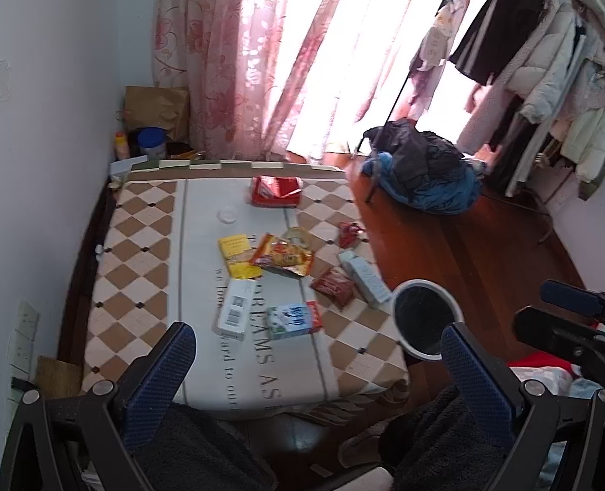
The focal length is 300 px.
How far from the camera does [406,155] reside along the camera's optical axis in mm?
1261

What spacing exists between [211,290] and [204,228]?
14.3 cm

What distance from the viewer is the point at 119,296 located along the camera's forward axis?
0.464m

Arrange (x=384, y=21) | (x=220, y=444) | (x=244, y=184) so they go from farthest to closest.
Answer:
1. (x=384, y=21)
2. (x=244, y=184)
3. (x=220, y=444)

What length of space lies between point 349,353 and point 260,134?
1051 mm

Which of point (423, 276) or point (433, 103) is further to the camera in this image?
point (433, 103)

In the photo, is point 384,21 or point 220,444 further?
point 384,21

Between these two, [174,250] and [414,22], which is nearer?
[174,250]

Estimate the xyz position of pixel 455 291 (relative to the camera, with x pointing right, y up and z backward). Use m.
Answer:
(0.672, -0.209, -1.183)

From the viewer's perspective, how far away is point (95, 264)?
921 mm

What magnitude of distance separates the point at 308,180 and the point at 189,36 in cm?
78.8

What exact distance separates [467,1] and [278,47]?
0.821 metres

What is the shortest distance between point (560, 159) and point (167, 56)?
203.9cm

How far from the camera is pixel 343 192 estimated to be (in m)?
0.741

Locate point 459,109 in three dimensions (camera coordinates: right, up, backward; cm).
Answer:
(88.7, 77.4, -139.9)

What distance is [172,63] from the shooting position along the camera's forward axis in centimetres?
103.6

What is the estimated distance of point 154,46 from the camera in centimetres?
94.2

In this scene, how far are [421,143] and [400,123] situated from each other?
0.188m

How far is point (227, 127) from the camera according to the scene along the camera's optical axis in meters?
1.164

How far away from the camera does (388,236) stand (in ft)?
4.261

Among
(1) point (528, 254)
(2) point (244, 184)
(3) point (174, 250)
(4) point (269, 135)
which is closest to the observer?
(3) point (174, 250)

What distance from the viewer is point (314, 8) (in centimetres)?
87.7

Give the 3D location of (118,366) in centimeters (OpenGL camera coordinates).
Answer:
(-30.4, -19.9, -39.5)
